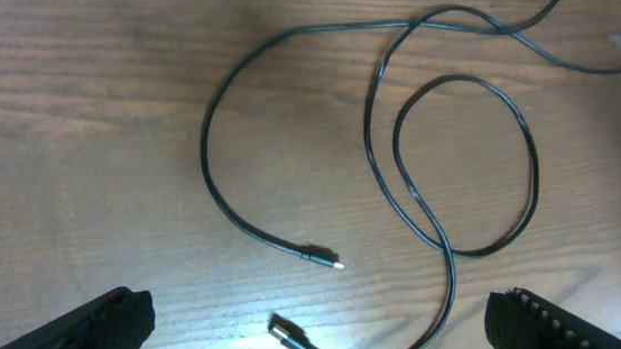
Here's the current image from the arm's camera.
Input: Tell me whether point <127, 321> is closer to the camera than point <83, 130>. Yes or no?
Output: Yes
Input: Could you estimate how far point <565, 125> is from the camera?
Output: 34.9 centimeters
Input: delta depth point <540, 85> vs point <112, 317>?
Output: 26.5 centimeters
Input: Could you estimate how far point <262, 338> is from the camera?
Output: 27.3 centimeters
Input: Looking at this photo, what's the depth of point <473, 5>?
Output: 34.2 centimeters
